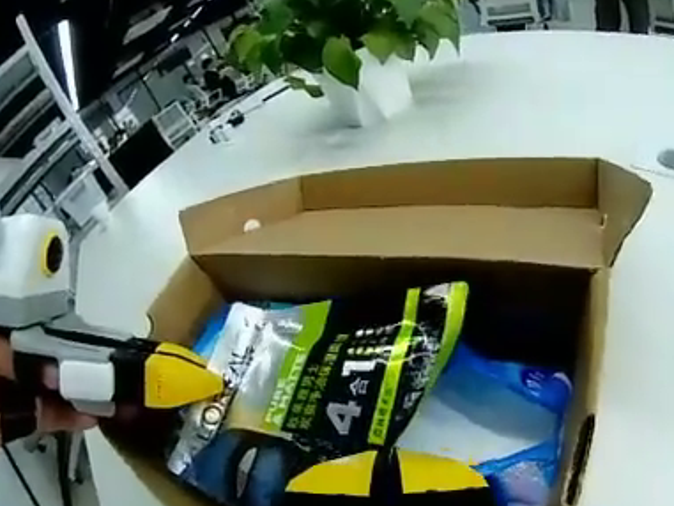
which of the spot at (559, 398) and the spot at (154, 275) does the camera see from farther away the spot at (154, 275)
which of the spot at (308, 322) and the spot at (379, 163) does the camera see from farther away the spot at (379, 163)
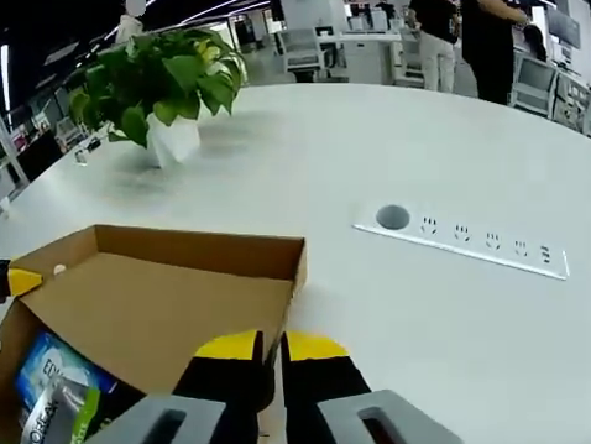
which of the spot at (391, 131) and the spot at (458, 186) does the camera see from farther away the spot at (391, 131)
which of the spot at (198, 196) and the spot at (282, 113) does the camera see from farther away the spot at (282, 113)
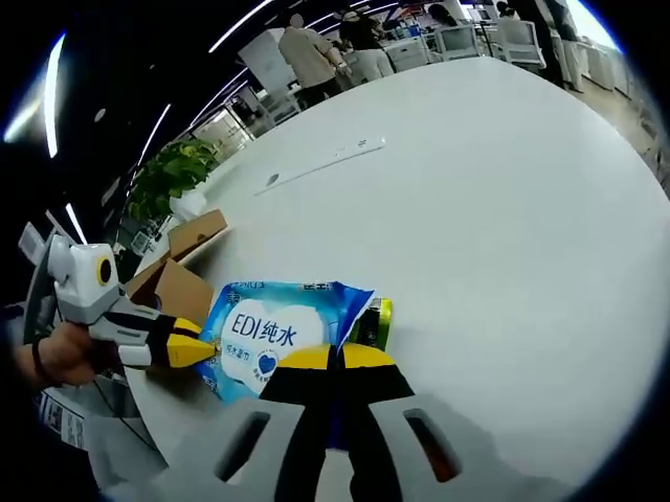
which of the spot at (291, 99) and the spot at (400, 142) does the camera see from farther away the spot at (291, 99)
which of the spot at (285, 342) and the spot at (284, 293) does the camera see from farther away the spot at (284, 293)
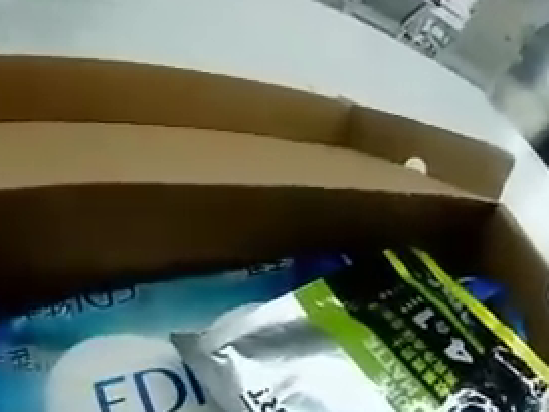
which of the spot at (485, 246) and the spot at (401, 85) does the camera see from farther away the spot at (401, 85)
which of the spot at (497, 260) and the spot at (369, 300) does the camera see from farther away the spot at (497, 260)
